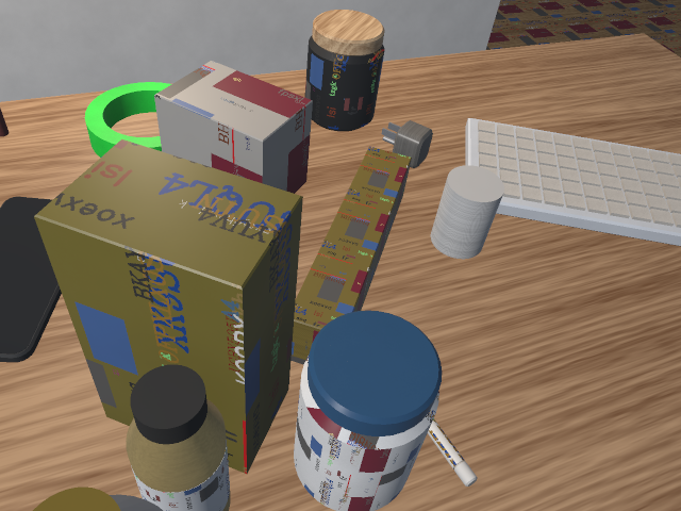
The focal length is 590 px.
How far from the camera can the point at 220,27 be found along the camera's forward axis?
3.082 ft

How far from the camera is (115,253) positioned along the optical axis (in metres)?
0.233

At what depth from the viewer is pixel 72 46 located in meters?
0.875

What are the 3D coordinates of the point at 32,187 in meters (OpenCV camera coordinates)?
(-0.251, -0.055, 0.482)

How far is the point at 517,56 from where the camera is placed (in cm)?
73.5

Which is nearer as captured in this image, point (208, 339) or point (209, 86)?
point (208, 339)

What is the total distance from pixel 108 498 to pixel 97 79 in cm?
87.6

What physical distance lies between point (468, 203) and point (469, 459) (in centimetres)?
18.0

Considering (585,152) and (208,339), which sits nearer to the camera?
(208,339)

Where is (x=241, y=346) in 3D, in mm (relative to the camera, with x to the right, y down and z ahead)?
(-42, 38, 247)

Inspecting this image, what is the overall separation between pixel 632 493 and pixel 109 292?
31.6 centimetres

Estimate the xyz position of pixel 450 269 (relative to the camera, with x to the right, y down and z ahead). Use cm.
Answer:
(8.7, 1.1, 46.5)

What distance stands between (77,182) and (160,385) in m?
0.093

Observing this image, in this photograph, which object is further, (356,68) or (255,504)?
(356,68)

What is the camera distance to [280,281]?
27.0 cm

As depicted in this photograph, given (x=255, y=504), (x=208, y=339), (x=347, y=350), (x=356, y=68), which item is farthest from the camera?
(x=356, y=68)

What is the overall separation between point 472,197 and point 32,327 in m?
0.313

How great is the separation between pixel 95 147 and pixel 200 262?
0.343 metres

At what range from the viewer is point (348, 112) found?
56.1cm

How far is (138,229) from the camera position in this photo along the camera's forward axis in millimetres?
235

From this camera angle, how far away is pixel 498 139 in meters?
0.571

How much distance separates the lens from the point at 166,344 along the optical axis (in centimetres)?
26.7

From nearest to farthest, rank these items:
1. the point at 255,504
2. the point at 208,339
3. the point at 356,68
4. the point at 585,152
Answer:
the point at 208,339, the point at 255,504, the point at 356,68, the point at 585,152
